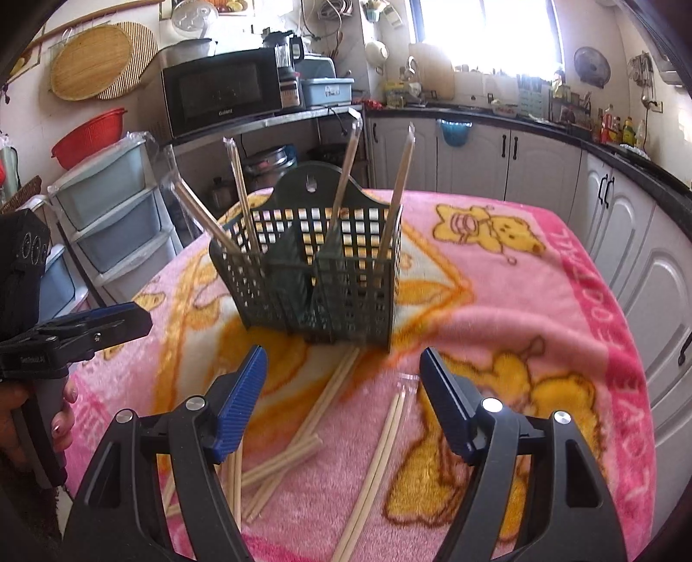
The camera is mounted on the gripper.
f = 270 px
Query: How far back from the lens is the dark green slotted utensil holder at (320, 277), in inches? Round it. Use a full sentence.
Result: Relative to the camera, the dark green slotted utensil holder at (320, 277) sits at a depth of 9 in.
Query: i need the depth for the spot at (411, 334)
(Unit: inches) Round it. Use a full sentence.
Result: From the viewpoint of this photo, the spot at (411, 334) is 10 in away.
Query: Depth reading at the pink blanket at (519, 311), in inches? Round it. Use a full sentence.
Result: Along the camera's viewing axis, the pink blanket at (519, 311) is 10 in out.
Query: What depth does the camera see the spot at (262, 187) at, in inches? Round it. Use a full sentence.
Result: Measured from the camera, the spot at (262, 187) is 39 in away.
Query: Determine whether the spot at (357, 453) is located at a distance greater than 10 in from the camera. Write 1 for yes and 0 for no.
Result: 0
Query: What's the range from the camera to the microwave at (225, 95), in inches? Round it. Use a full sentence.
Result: The estimated depth of the microwave at (225, 95) from the camera is 25 in.
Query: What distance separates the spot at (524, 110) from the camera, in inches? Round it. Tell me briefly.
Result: The depth of the spot at (524, 110) is 45 in.
